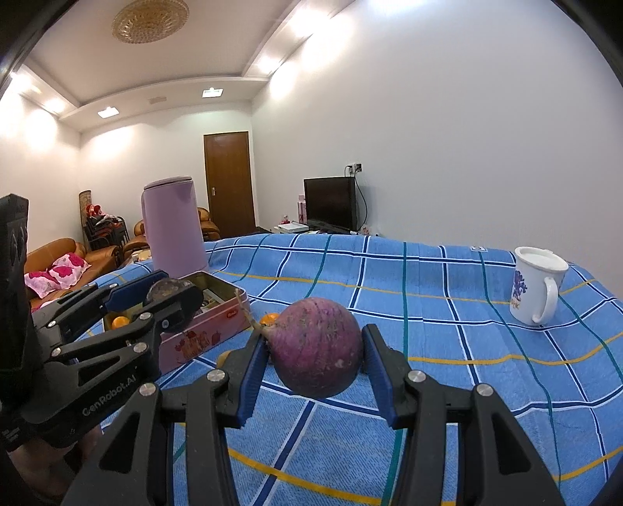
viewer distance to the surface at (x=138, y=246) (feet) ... 9
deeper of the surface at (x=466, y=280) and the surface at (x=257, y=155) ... surface at (x=257, y=155)
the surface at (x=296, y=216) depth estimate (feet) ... 10
